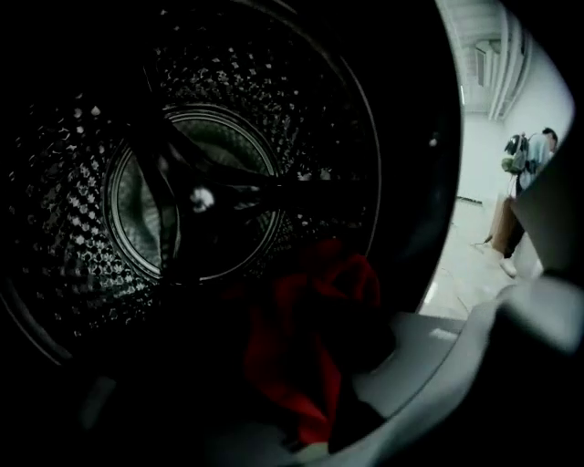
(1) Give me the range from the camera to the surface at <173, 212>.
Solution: It's about 30.7 cm away.
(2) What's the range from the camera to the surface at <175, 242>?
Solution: It's about 32.2 cm away.
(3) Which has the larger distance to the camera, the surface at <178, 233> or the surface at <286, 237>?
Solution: The surface at <286, 237> is further.
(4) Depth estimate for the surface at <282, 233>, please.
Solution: 47.4 cm from the camera.
